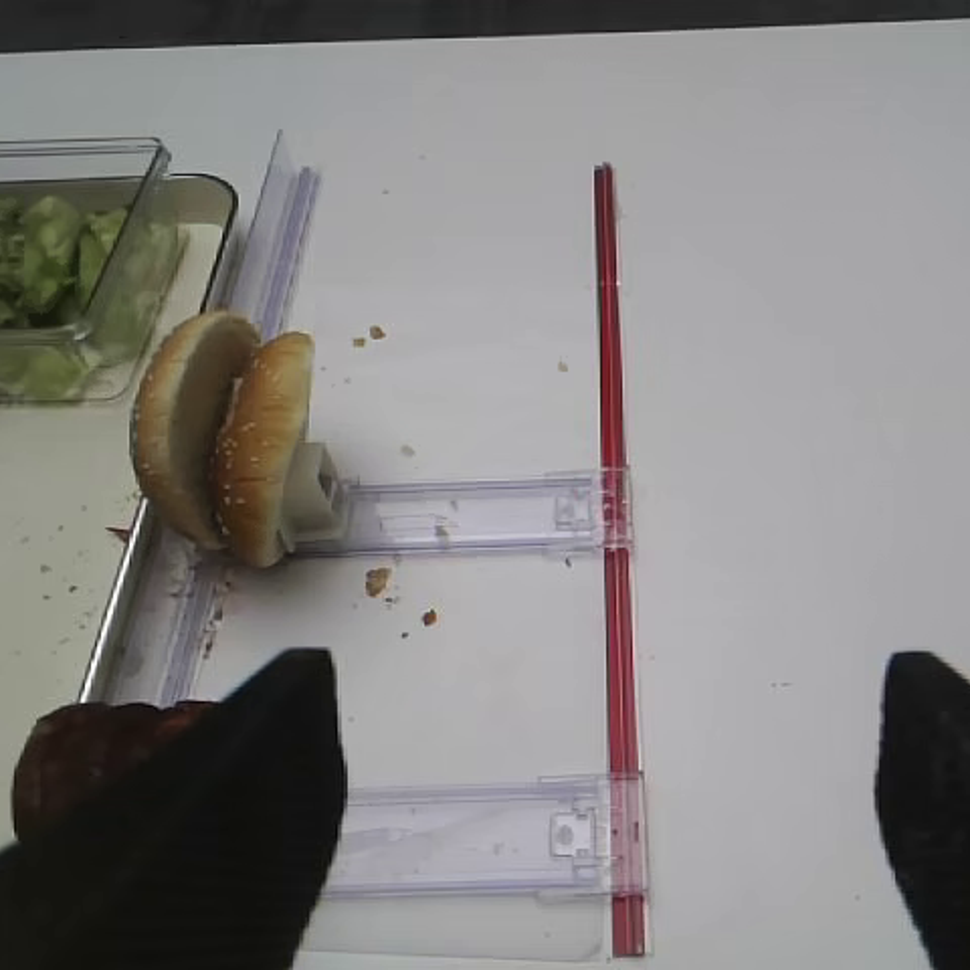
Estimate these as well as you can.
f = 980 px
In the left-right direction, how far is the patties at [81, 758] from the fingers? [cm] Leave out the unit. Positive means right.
-15.4
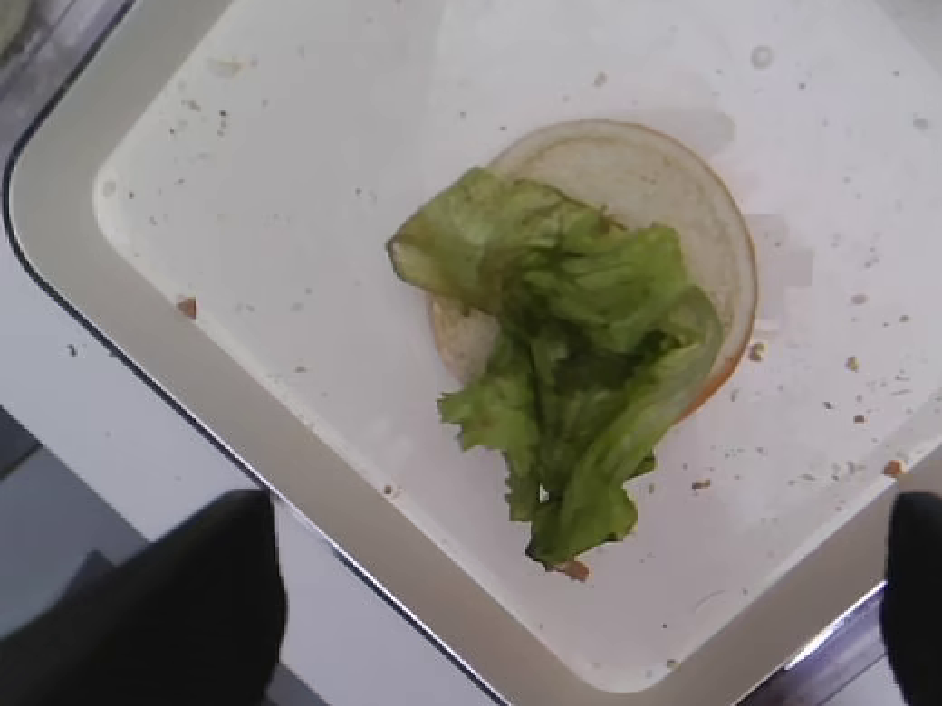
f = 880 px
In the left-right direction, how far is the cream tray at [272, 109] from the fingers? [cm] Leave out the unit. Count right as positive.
-8.9
